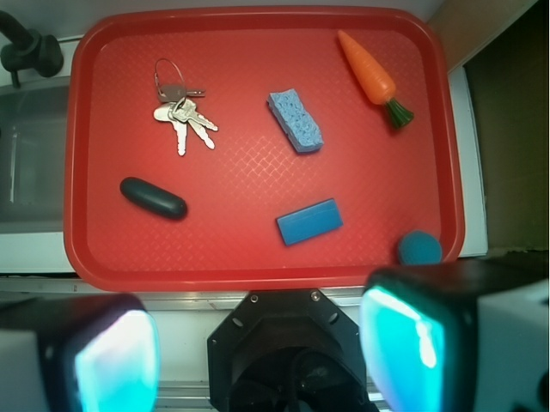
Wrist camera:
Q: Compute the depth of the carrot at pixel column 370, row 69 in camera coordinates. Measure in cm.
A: 29.1 cm
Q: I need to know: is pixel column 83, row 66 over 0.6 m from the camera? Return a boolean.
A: false
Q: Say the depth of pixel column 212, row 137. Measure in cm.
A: 29.9 cm
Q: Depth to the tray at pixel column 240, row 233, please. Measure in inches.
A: 11.5 in
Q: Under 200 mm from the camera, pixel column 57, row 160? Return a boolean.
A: false
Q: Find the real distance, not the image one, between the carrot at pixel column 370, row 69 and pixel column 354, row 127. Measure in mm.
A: 63 mm
